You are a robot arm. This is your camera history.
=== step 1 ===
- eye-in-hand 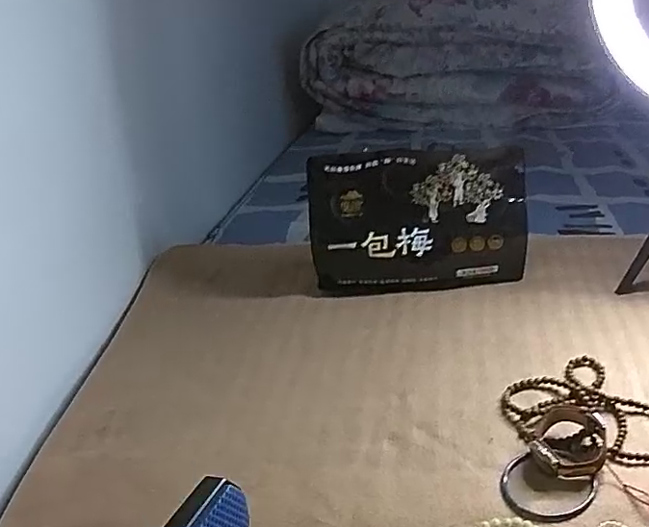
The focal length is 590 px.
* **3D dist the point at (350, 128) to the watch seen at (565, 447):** 1.004 m
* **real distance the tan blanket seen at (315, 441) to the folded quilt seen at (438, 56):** 0.982 m
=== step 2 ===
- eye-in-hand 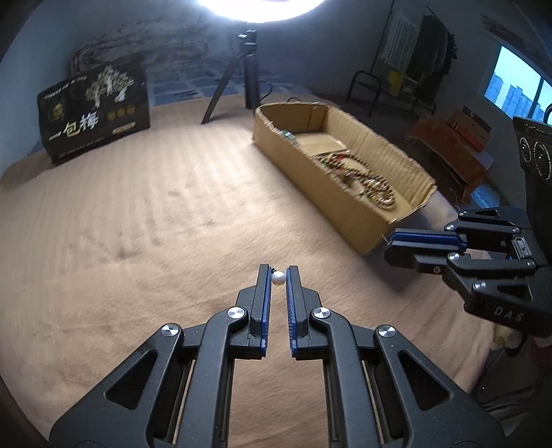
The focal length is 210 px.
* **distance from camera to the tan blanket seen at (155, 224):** 0.204 m
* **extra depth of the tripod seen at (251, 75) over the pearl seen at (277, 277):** 0.198 m
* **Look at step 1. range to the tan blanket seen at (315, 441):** 0.460 m
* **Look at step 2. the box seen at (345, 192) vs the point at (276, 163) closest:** The box seen at (345, 192)
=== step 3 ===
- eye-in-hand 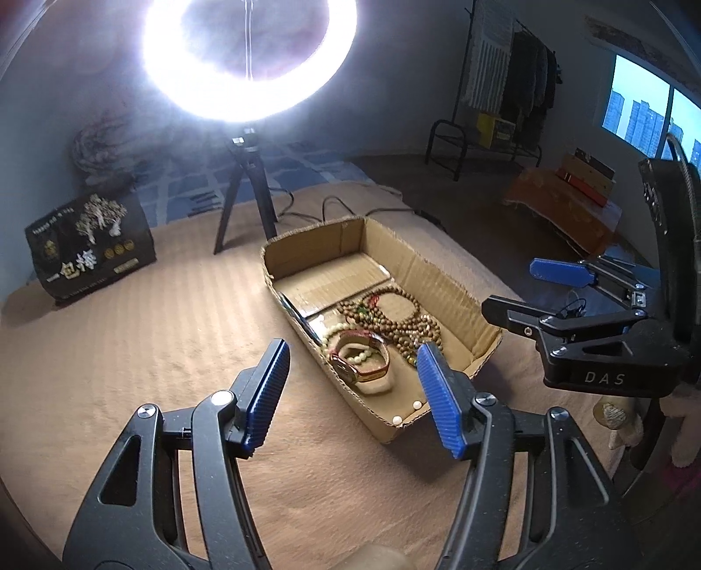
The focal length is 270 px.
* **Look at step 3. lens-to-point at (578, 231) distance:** 1.091 m
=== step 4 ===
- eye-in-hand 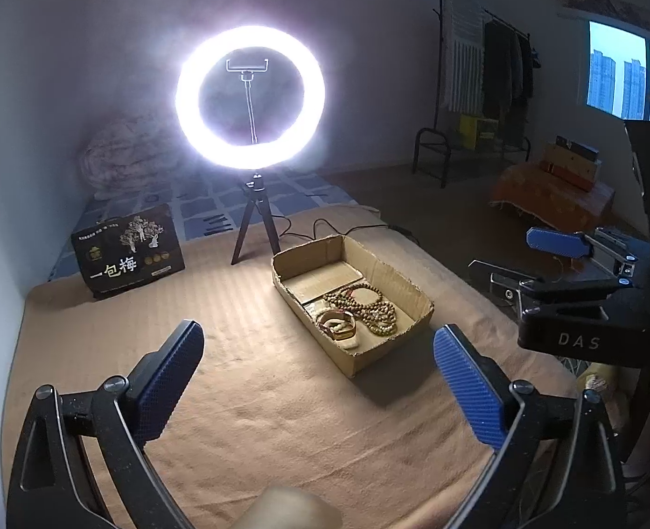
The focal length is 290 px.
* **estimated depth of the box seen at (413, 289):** 0.458 m
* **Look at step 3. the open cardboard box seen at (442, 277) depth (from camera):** 0.313 m
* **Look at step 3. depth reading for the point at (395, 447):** 0.215 m
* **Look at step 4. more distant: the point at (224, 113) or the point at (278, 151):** The point at (278, 151)
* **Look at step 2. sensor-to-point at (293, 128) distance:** 0.364 m
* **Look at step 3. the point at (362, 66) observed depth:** 1.342 m
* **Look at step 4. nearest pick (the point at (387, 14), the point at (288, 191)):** The point at (288, 191)
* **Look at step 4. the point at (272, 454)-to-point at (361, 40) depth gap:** 1.203 m
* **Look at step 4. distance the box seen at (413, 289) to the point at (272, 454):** 0.327 m
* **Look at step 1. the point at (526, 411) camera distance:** 0.442 m
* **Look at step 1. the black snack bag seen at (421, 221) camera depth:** 0.625 m
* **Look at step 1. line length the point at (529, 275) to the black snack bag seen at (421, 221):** 0.142 m
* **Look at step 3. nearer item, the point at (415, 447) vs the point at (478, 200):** The point at (415, 447)
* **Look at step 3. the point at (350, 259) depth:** 0.404 m
